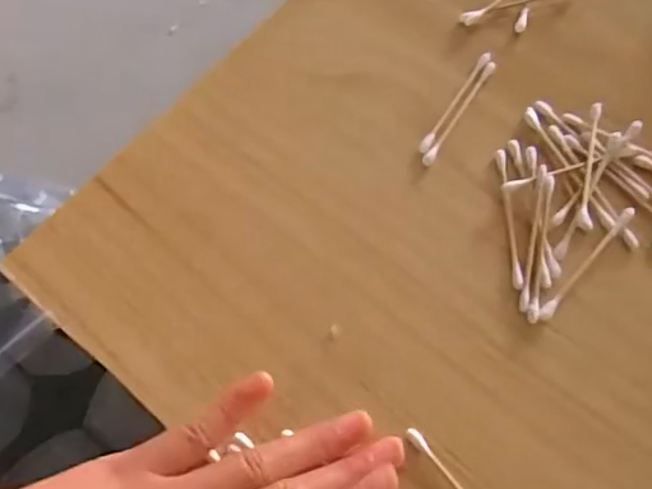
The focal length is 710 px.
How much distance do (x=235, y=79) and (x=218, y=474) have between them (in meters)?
0.197

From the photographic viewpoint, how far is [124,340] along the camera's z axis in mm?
312

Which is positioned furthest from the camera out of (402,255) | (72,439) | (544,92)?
(544,92)

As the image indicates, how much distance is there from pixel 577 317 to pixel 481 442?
7.0 cm

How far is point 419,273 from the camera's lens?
0.320 metres

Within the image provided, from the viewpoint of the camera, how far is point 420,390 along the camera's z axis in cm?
30.0

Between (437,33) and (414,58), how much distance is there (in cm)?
2.2

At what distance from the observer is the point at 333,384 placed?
303mm

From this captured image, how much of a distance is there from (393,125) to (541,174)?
0.075 m

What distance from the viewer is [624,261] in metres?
0.322

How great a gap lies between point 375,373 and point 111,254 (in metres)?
0.133

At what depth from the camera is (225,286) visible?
0.324 metres

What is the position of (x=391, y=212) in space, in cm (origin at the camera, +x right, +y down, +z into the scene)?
(3.1, -1.5, 33.3)

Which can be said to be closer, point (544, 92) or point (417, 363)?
point (417, 363)

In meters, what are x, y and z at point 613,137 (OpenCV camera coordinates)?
(0.138, -0.052, 0.340)

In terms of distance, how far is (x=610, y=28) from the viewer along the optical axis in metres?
0.376

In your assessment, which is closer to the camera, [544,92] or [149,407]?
[149,407]

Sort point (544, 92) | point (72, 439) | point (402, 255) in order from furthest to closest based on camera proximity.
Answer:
1. point (544, 92)
2. point (402, 255)
3. point (72, 439)

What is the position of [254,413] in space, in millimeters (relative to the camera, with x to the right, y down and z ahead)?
(-30, 69, 297)

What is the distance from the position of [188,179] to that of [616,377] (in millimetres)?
212

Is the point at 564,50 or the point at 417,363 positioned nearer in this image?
the point at 417,363

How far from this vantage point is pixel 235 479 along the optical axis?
26.4 centimetres

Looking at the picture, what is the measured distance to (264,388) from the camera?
0.915ft
